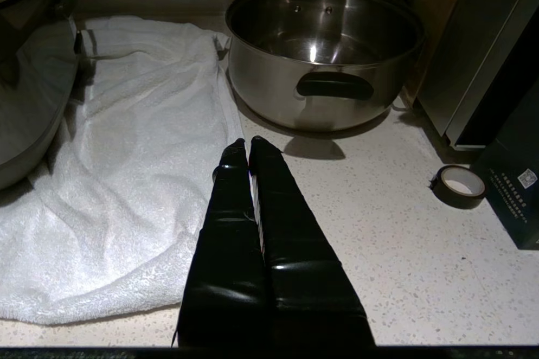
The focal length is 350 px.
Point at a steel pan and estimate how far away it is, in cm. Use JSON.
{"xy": [323, 50], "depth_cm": 57.2}
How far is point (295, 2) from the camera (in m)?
0.56
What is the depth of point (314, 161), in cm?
44.4
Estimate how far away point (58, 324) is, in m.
0.30
